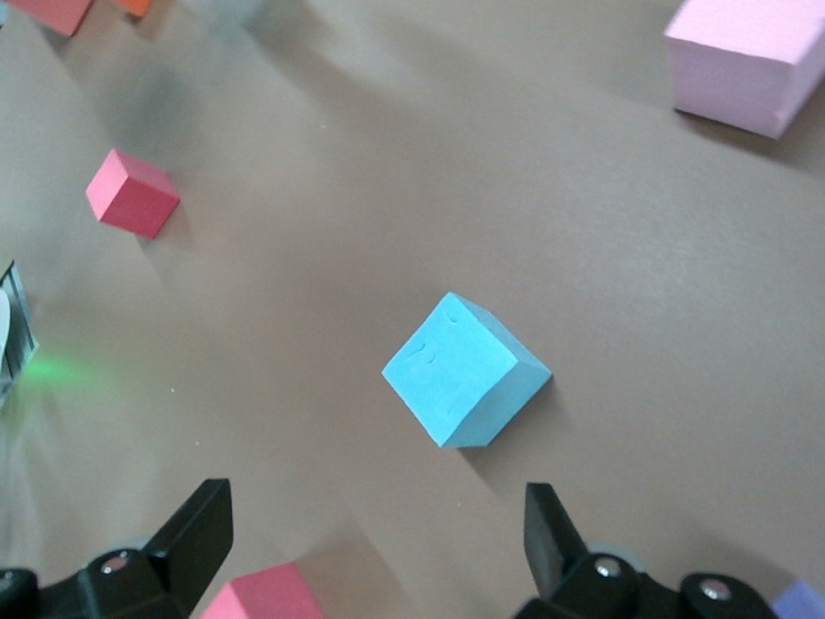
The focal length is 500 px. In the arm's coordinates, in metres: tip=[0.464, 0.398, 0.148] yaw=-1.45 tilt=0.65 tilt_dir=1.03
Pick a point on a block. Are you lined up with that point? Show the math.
Block: at (462, 373)
Where the gripper would land if lowered vertically: (532, 469)
Offset right in the picture: about -0.016 m
Offset up in the picture: about 0.052 m
Picture right, in the arm's axes = (cos(yaw), sin(yaw)) = (cos(-1.45), sin(-1.45)) = (0.121, -0.993)
Picture up, in the arm's axes = (-sin(yaw), cos(yaw)) = (0.993, 0.121)
Move = offset right * picture right + offset up * picture up = -0.016 * (0.121, -0.993) + 0.052 * (0.993, 0.121) = (0.050, 0.022) m
Goal = tip + move = (0.464, 0.398) + (0.050, 0.022) = (0.514, 0.420) m
Distance to move = sqrt(0.050^2 + 0.022^2) = 0.055 m
Lined up (within 0.02 m)? 0.055 >= 0.02, so no
